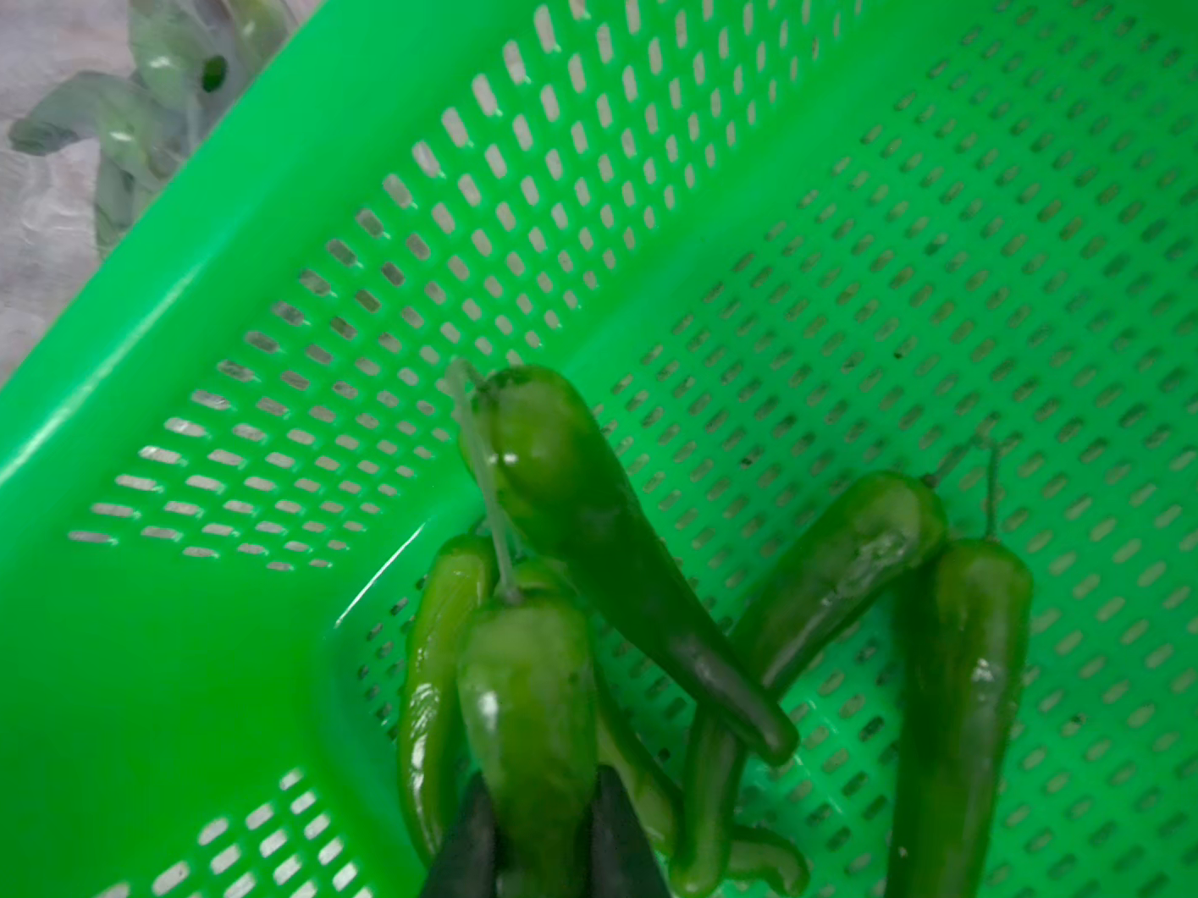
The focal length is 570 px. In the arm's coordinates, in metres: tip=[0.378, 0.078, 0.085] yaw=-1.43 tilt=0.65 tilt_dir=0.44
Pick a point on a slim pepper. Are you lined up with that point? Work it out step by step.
Slim pepper: at (765, 858)
Going straight down, the gripper lands at: (543, 811)
Gap right in the picture: about 0.042 m
Gap up in the picture: about -0.026 m
Picture right, in the arm's axes = (cos(yaw), sin(yaw)) = (cos(-1.43), sin(-1.43)) = (0.140, -0.990)
Picture up, in the arm's axes = (-sin(yaw), cos(yaw)) = (0.990, 0.140)
Move = gap right * picture right + gap up * picture up = 0.042 * (0.140, -0.990) + (-0.026) * (0.990, 0.140) = (-0.020, -0.045) m
Goal = tip + move = (0.378, 0.078) + (-0.020, -0.045) = (0.358, 0.033) m
Distance to move = sqrt((-0.020)^2 + (-0.045)^2) = 0.049 m
Lined up (within 0.02 m)? 0.049 >= 0.02, so no
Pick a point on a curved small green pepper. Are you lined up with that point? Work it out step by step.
Curved small green pepper: at (534, 692)
Going straight down, the gripper lands at: (543, 811)
Gap right in the picture: about 0.004 m
Gap up in the picture: about 0.022 m
Picture right, in the arm's axes = (cos(yaw), sin(yaw)) = (cos(-1.43), sin(-1.43)) = (0.140, -0.990)
Picture up, in the arm's axes = (-sin(yaw), cos(yaw)) = (0.990, 0.140)
Move = gap right * picture right + gap up * picture up = 0.004 * (0.140, -0.990) + 0.022 * (0.990, 0.140) = (0.022, -0.001) m
Goal = tip + move = (0.378, 0.078) + (0.022, -0.001) = (0.400, 0.077) m
Distance to move = sqrt(0.022^2 + (-0.001)^2) = 0.022 m
Lined up (within 0.02 m)? 0.022 >= 0.02, so no
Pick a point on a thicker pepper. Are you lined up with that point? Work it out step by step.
Thicker pepper: at (460, 580)
Going straight down, the gripper lands at: (543, 811)
Gap right in the picture: about -0.032 m
Gap up in the picture: about 0.035 m
Picture right, in the arm's axes = (cos(yaw), sin(yaw)) = (cos(-1.43), sin(-1.43)) = (0.140, -0.990)
Picture up, in the arm's axes = (-sin(yaw), cos(yaw)) = (0.990, 0.140)
Move = gap right * picture right + gap up * picture up = -0.032 * (0.140, -0.990) + 0.035 * (0.990, 0.140) = (0.030, 0.037) m
Goal = tip + move = (0.378, 0.078) + (0.030, 0.037) = (0.408, 0.115) m
Distance to move = sqrt(0.030^2 + 0.037^2) = 0.048 m
Lined up (within 0.02 m)? 0.048 >= 0.02, so no
